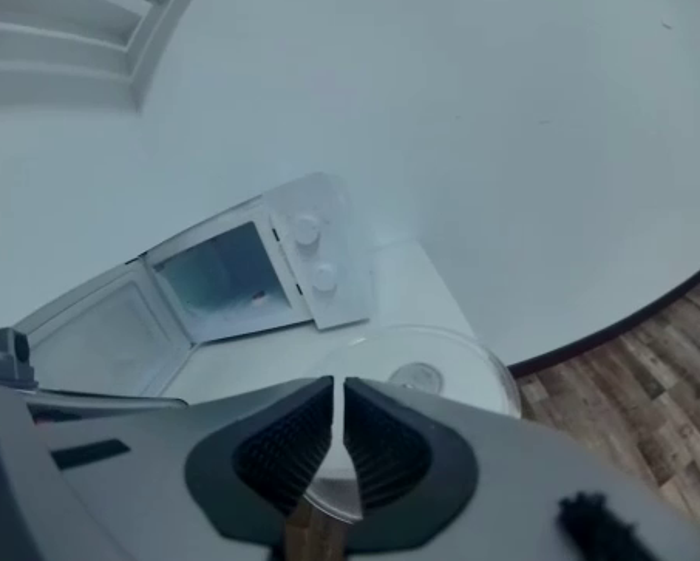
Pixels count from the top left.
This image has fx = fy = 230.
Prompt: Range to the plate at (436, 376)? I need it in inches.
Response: 10.1 in

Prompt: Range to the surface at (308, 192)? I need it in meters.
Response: 0.295 m

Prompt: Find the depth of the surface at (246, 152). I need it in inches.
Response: 24.1 in

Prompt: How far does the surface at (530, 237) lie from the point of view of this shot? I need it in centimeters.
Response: 64.9 cm

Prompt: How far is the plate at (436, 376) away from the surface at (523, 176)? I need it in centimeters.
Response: 67.6 cm

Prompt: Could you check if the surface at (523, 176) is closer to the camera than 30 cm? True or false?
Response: false

